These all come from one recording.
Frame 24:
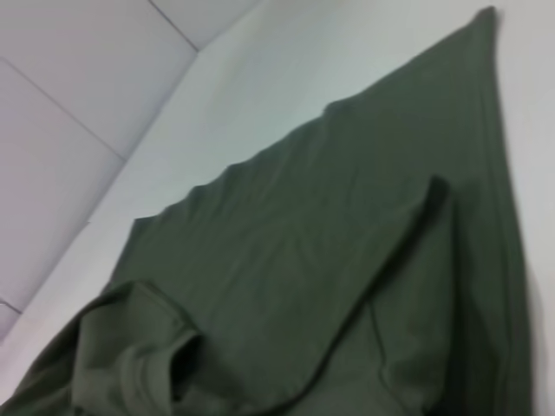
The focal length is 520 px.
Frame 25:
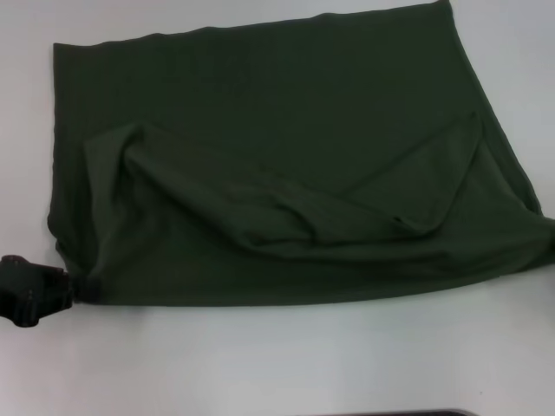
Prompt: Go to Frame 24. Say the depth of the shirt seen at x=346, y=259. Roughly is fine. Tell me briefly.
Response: 0.35 m.

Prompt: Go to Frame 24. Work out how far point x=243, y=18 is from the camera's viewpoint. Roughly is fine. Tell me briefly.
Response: Somewhere near 1.25 m.

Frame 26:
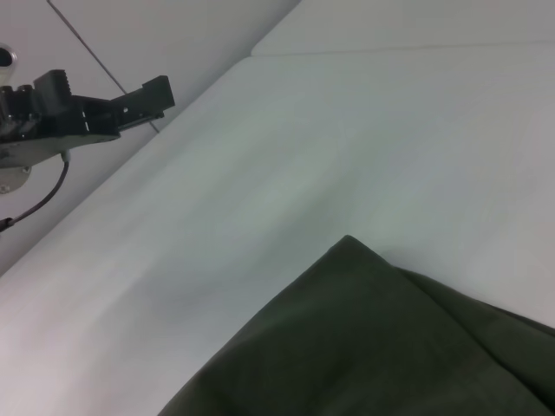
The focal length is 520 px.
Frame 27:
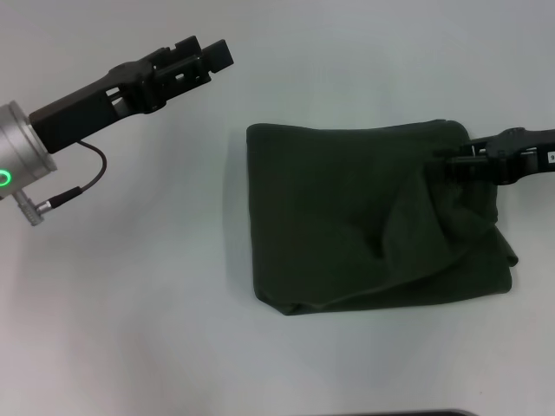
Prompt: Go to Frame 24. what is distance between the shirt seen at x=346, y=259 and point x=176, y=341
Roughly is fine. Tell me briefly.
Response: The distance is about 0.16 m.

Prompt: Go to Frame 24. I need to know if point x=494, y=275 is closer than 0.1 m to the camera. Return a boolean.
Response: false

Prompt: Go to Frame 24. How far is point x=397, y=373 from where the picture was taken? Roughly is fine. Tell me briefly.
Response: Around 0.27 m.

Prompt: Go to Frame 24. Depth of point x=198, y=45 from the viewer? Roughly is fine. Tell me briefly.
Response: Looks like 1.35 m.

